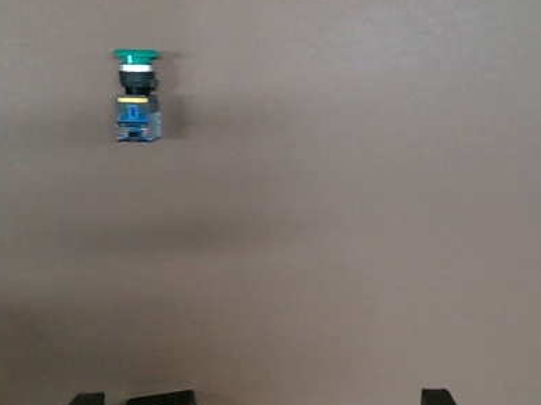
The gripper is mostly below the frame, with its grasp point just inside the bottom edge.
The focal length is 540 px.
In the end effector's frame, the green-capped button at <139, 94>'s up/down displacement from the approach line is 120 mm up.
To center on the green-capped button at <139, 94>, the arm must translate left.
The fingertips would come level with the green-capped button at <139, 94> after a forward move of 310 mm.
